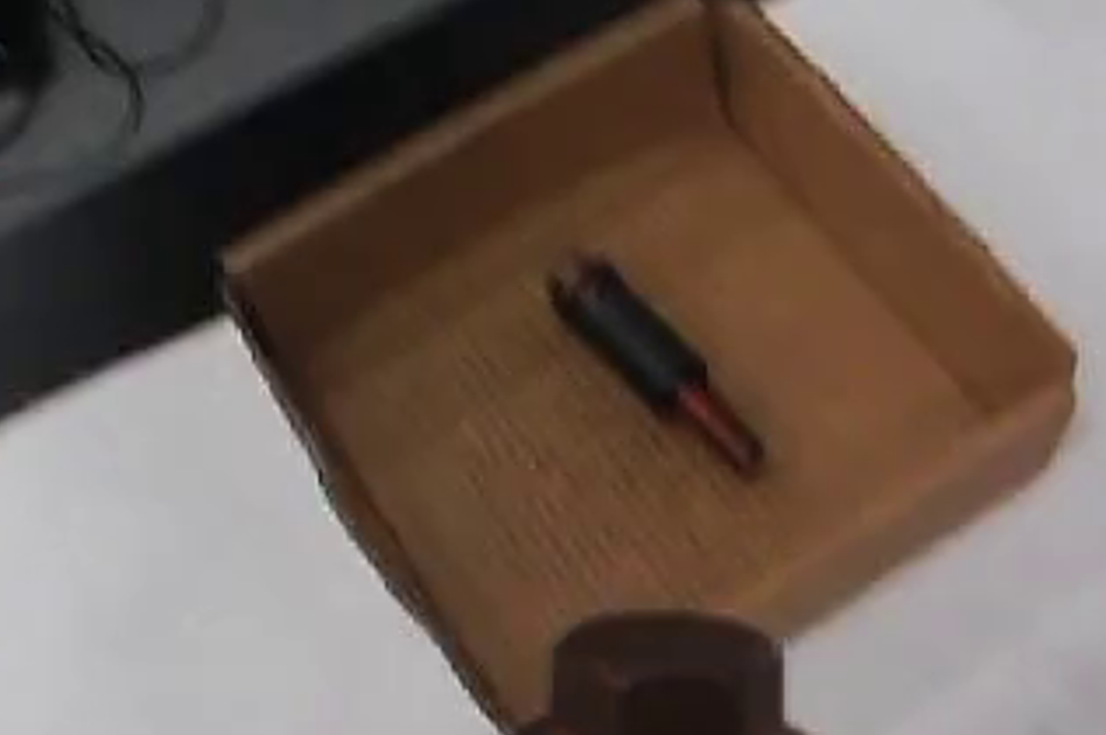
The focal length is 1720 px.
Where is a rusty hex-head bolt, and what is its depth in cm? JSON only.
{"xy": [666, 691], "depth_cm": 10.8}
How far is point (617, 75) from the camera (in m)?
0.464
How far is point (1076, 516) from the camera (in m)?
0.427
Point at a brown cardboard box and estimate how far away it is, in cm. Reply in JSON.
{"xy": [866, 526], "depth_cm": 38.9}
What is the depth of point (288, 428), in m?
0.456
